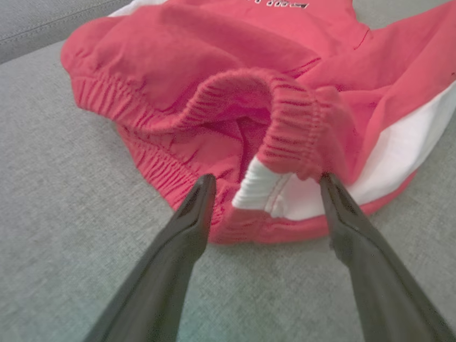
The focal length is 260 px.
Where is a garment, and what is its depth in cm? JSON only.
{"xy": [253, 90], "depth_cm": 10.2}
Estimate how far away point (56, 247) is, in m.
0.108
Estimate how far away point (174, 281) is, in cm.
6.6
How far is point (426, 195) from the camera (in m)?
0.138
